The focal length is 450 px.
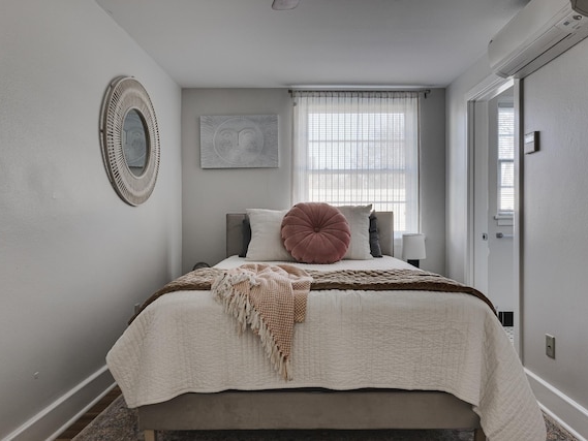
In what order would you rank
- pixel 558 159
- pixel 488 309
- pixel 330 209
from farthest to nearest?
pixel 330 209 > pixel 558 159 > pixel 488 309

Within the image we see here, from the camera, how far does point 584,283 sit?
2.14 m

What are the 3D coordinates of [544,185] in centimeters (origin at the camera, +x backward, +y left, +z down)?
(-250, -141, -20)

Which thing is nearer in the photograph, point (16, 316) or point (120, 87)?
point (16, 316)

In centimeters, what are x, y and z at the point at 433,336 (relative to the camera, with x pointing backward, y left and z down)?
(-186, -58, 48)

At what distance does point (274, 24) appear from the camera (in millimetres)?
2925

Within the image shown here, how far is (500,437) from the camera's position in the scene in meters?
1.75

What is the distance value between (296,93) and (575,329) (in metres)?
3.18

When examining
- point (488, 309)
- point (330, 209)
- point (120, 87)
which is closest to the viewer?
point (488, 309)

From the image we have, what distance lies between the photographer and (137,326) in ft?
6.33

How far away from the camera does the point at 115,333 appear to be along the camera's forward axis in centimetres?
292

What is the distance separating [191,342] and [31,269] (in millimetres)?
827

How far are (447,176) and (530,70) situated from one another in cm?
183

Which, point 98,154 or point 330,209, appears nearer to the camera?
point 98,154

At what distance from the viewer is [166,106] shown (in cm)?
403

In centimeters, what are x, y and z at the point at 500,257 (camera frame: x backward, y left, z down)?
(-423, -197, 35)

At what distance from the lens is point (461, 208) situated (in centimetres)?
398

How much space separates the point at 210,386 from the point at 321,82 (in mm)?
3157

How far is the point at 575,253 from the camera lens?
222 centimetres

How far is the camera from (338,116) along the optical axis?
4.42 meters

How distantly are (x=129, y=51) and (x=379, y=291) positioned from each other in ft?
8.12

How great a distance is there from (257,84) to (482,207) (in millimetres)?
2352
